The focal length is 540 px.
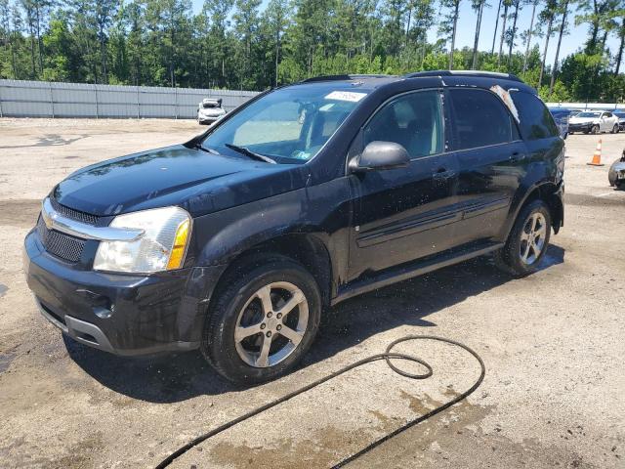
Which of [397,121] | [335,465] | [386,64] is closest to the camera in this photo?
[335,465]

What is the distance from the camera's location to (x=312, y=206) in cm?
331

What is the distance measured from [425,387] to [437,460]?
0.70m

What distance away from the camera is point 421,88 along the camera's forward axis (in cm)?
411

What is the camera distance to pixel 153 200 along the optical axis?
2900mm

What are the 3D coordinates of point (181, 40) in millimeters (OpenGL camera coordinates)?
(-19337, 28538, -79625)

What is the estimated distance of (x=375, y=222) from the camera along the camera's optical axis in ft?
12.1

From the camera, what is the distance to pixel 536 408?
312cm

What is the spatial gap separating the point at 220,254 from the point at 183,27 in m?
84.6

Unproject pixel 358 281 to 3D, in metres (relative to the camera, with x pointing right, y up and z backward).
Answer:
(0.32, -0.33, -3.77)

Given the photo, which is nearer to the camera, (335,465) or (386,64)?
(335,465)

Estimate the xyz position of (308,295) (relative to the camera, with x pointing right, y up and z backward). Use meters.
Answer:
(-0.03, -0.38, -3.36)

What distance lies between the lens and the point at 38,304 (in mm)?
3246

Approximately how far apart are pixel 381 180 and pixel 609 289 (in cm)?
291

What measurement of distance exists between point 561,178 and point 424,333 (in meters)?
2.50

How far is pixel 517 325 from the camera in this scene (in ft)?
14.0

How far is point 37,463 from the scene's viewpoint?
2.56 meters

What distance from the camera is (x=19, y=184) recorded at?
9.85 m

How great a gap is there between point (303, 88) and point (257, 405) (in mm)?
2541

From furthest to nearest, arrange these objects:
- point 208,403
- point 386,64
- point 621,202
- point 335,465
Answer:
point 386,64 → point 621,202 → point 208,403 → point 335,465

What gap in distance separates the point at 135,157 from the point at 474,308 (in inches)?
118

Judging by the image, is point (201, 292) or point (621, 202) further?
point (621, 202)

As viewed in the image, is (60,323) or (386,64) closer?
(60,323)
